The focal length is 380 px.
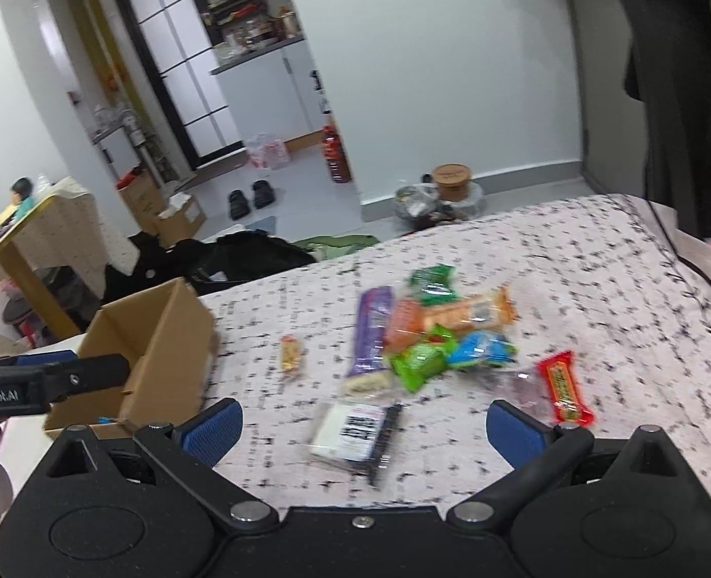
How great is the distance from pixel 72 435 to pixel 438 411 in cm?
27.5

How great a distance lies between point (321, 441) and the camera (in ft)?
0.949

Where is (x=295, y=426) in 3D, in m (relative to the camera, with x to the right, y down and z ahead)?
(-0.057, 0.127, 0.335)

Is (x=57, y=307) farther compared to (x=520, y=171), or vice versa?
(x=520, y=171)

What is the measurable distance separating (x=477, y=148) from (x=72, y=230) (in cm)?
147.7

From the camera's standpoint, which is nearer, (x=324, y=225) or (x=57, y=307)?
(x=57, y=307)

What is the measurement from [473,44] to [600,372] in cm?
123.2

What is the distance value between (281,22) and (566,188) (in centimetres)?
209.0

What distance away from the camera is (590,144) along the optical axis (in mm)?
1184

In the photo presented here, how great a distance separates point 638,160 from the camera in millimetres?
892

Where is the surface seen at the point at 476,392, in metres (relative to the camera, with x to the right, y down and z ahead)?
(0.101, 0.085, 0.298)

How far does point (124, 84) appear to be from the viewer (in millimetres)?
2422

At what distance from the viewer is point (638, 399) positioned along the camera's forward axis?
0.215m

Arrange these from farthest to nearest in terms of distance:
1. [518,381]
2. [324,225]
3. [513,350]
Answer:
[324,225]
[513,350]
[518,381]

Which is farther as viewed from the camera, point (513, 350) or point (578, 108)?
point (578, 108)

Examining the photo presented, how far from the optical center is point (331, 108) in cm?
127.1

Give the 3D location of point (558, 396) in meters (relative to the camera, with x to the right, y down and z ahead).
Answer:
(0.152, 0.079, 0.249)

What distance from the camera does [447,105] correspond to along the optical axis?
1222 millimetres

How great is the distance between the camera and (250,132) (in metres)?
2.417

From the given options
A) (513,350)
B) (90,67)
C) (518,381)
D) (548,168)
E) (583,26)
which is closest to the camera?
(518,381)

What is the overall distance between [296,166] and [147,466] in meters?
2.325

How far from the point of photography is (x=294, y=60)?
82.61 inches

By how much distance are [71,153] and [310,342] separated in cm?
166.3
